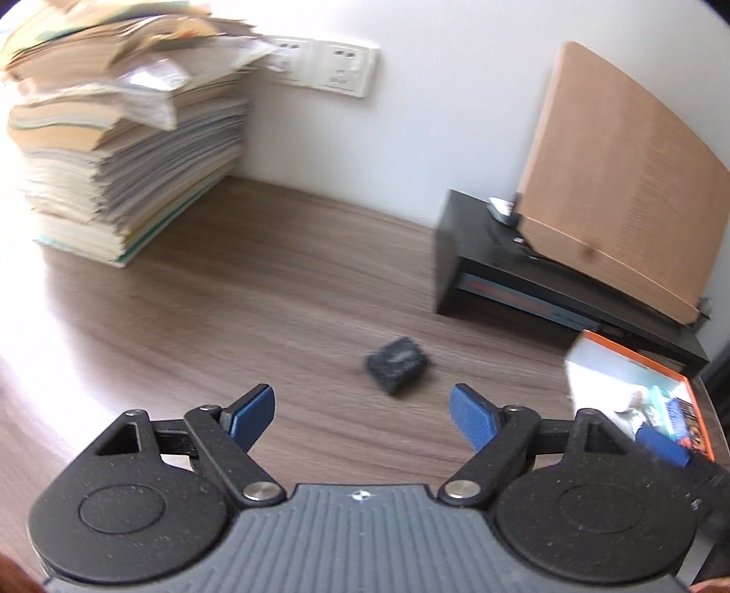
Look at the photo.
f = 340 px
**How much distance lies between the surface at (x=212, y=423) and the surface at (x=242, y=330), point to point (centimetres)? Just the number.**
20.2

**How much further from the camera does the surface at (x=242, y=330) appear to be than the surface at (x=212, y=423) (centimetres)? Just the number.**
19.2

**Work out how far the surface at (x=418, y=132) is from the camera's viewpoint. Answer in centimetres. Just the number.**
43.4

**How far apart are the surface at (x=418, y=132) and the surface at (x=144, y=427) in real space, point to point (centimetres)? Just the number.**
47.7

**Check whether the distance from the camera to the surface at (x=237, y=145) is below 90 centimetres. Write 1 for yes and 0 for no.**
1

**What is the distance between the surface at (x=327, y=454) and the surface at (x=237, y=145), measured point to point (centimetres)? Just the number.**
46.3

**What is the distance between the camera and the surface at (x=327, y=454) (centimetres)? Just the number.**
22.1

